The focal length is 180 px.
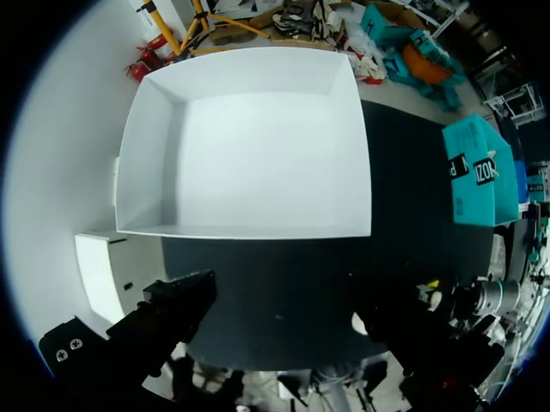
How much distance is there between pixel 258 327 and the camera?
13.65 inches

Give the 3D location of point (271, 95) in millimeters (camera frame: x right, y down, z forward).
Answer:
(-26, -256, 337)

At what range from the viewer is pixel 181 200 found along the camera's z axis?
0.34 m

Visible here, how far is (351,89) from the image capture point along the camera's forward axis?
0.717 ft

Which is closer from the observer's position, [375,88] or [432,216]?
[432,216]

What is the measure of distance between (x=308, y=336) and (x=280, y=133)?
1.480ft

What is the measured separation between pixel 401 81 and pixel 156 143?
1837 millimetres

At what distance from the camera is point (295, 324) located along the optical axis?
0.35 m

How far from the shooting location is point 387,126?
0.35 m

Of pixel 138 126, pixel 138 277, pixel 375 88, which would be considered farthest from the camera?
pixel 375 88

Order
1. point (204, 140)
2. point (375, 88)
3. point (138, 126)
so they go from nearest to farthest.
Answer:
point (138, 126)
point (204, 140)
point (375, 88)

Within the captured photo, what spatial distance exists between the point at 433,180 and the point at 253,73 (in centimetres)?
49.7

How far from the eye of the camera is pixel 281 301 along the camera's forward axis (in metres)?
0.35

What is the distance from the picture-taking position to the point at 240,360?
0.35 metres

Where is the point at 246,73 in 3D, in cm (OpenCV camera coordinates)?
(-7.1, -26.9, 26.9)

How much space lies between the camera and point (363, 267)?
34.9 centimetres

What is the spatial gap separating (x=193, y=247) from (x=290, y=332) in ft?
0.93

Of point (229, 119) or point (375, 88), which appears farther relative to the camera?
point (375, 88)

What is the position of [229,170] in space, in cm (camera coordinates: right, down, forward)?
(-10.6, -8.3, 33.9)

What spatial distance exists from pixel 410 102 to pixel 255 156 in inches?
65.28

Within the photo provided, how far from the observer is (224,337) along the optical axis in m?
0.35

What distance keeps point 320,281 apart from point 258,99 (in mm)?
411
